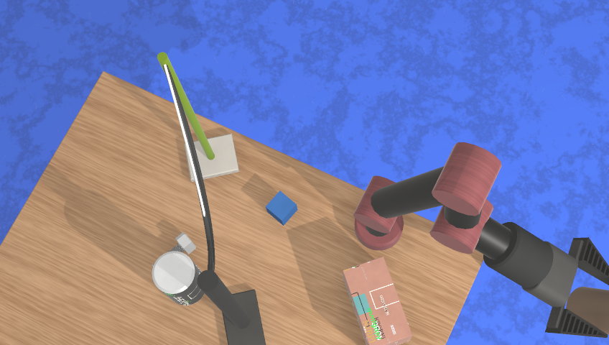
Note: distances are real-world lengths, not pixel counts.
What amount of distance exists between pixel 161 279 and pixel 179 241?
12.1cm

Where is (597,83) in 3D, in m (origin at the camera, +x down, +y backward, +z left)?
(-0.232, -2.413, -0.765)

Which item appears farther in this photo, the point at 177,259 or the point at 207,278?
the point at 177,259

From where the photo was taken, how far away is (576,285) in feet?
7.43

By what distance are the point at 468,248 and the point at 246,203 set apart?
0.49 m

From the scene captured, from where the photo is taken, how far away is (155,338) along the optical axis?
1.50 m

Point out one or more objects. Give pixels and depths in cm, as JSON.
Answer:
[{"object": "cube", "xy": [281, 208], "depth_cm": 151.2}, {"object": "can", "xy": [177, 277], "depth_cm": 140.0}]

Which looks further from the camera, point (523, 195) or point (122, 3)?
point (122, 3)

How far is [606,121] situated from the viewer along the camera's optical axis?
238.2 centimetres

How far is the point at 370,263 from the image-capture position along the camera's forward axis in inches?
56.50

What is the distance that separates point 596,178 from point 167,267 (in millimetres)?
1337

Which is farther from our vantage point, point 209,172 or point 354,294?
point 209,172

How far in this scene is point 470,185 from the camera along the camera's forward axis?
3.479 feet

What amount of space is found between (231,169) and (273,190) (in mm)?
79

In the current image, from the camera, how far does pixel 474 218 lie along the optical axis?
1.14 meters

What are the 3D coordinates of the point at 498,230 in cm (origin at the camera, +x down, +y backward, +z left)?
(7.5, -119.9, -25.2)

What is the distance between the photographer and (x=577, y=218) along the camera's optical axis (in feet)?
7.59

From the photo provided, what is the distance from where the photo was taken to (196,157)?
131.1cm
